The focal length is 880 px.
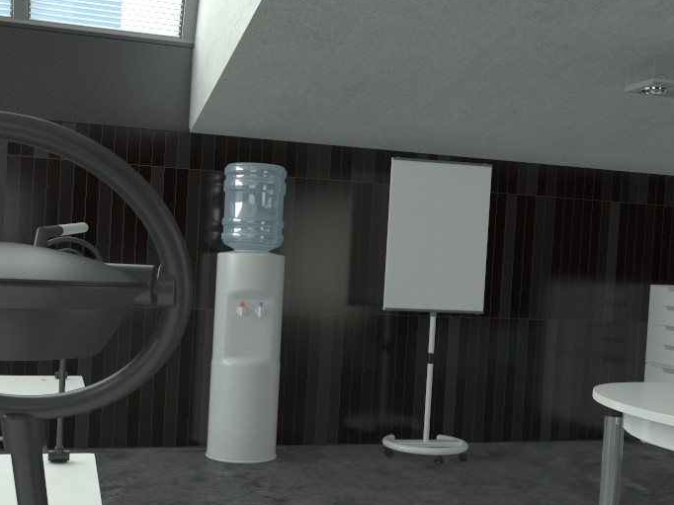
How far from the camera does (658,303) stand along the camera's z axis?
21.0ft

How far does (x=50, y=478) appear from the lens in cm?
194

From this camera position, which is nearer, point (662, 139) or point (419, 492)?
point (419, 492)

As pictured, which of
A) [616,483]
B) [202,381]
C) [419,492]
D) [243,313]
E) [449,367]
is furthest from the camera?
[449,367]

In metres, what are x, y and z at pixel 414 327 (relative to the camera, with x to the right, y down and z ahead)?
(0.53, 0.51, 5.96)

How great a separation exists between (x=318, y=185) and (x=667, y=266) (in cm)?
277

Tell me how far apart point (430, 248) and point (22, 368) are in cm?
260

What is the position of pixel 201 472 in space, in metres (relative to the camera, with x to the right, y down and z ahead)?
(-0.76, 1.23, 4.83)

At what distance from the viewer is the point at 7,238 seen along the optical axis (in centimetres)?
515

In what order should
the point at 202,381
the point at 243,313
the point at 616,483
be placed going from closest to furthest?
the point at 616,483 → the point at 243,313 → the point at 202,381

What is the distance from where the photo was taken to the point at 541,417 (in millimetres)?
6282

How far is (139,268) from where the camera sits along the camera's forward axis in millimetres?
351

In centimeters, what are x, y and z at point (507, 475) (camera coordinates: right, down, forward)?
(100, 132, 513)

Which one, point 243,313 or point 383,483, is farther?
point 243,313

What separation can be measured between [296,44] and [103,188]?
1.77 meters

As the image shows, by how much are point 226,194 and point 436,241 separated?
1356 millimetres

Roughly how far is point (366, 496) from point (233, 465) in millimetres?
932

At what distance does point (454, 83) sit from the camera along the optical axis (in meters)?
4.72

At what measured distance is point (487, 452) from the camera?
19.1 feet

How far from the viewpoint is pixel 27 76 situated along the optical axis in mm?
5216

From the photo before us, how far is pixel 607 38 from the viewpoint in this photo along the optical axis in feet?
13.7

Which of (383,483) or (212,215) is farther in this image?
(212,215)

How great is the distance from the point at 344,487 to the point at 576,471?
1.58 meters
